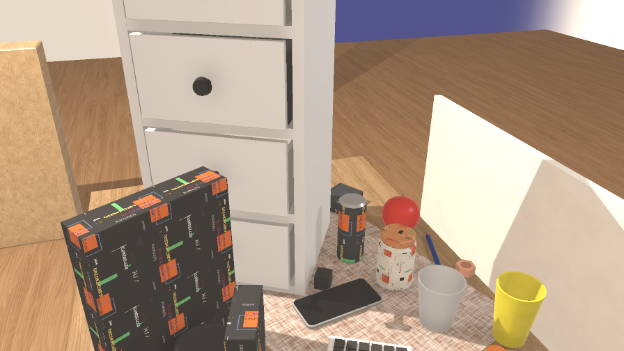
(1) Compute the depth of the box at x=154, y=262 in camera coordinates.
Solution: 62.9 cm
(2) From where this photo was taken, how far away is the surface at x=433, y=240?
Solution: 105.1 cm
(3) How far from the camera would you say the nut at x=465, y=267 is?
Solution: 96.5 cm
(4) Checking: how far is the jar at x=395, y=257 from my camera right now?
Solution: 86.5 cm
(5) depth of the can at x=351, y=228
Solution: 93.4 cm
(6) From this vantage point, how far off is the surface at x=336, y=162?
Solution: 138.6 cm
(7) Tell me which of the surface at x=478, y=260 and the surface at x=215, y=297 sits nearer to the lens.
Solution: the surface at x=215, y=297
